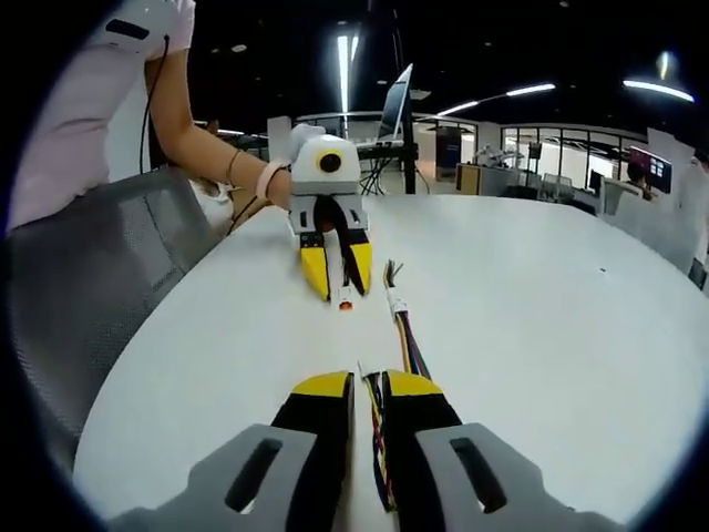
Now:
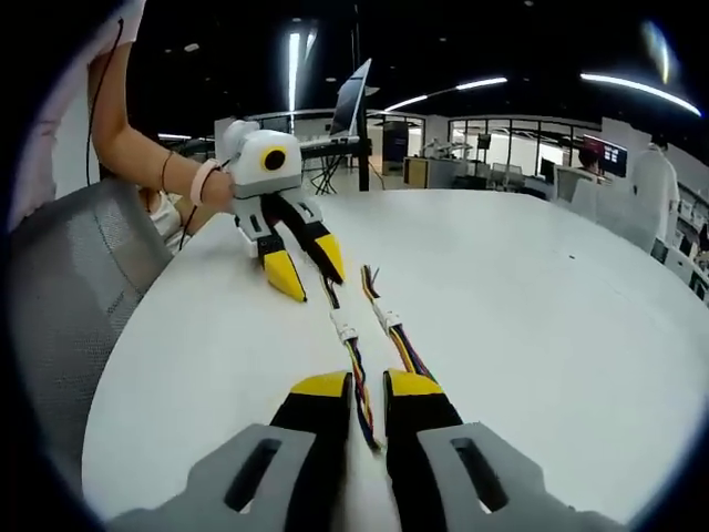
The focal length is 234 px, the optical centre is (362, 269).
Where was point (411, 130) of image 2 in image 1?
[464, 136]
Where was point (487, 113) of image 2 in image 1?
[538, 121]
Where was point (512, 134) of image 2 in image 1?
[563, 144]
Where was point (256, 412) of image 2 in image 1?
[265, 374]
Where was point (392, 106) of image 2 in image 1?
[445, 111]
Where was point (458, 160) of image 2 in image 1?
[509, 169]
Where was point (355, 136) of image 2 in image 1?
[399, 140]
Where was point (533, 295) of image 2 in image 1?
[554, 305]
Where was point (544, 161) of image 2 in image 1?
[593, 173]
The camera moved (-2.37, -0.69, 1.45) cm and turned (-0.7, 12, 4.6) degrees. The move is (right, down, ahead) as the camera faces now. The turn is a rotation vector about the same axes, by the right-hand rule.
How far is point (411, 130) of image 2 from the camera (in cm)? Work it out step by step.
Same point in image 1: (464, 136)
Lens distortion: too large to triangulate
Estimated depth ≈ 541.5 cm
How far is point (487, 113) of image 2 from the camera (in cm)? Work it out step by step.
Same point in image 1: (538, 121)
Lens distortion: too large to triangulate
Estimated depth ≈ 458.7 cm
